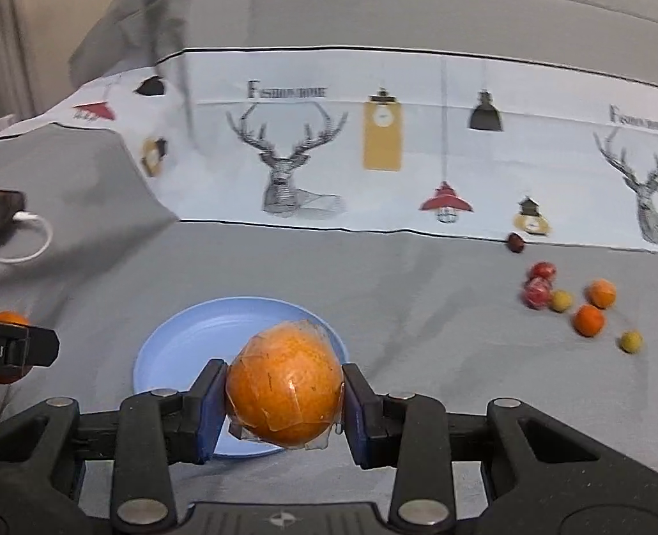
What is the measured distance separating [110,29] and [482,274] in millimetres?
808

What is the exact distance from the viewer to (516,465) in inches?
2.75

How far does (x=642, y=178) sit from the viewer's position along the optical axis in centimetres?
70.2

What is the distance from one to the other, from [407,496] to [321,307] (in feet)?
1.600

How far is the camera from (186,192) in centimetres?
72.5

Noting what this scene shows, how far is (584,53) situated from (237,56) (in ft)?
1.981

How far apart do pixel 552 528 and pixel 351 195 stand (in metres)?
0.703

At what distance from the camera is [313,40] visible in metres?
0.726

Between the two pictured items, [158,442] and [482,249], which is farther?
[482,249]

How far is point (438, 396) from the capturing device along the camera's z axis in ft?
1.444

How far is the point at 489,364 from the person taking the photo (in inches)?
18.73

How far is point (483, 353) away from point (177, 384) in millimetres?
316

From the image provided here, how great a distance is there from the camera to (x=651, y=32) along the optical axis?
662 millimetres

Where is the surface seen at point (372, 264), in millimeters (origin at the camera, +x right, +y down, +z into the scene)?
(56, -3, 620)

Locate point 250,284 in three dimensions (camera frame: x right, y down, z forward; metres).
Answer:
(-0.095, 0.021, 0.579)

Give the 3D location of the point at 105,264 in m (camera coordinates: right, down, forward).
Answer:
(-0.270, -0.003, 0.537)

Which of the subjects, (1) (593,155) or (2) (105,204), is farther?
(1) (593,155)

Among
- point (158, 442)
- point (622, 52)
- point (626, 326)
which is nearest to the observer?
point (158, 442)

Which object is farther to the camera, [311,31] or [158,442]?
[311,31]

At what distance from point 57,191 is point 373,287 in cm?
38.9

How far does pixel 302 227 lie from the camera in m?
0.691

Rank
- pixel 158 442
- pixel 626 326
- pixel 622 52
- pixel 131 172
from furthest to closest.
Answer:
pixel 622 52 > pixel 131 172 > pixel 626 326 > pixel 158 442

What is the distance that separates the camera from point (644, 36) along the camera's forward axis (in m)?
0.666
